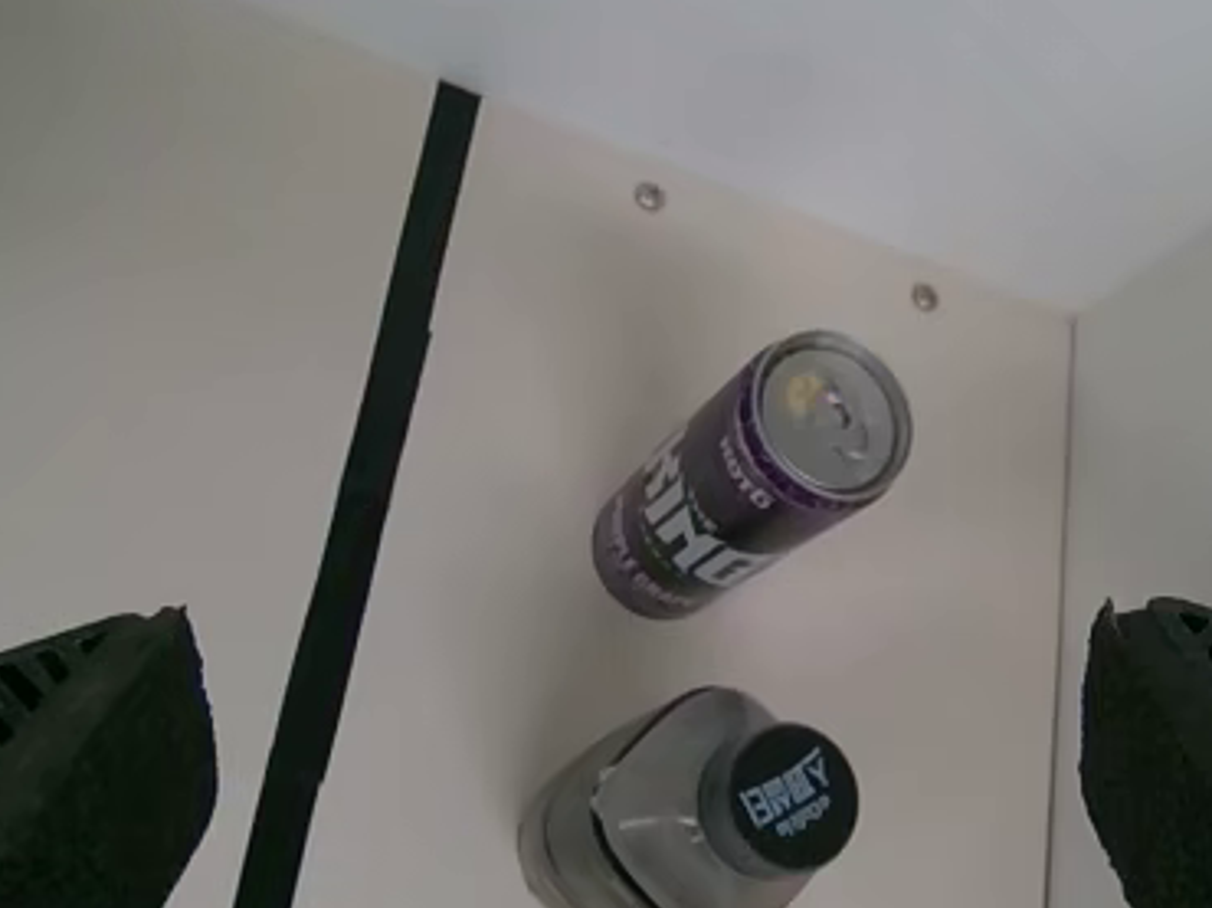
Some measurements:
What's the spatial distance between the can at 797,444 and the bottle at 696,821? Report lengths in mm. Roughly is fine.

Close to 114mm.

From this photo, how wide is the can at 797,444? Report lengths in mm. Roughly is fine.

I'd estimate 53mm.

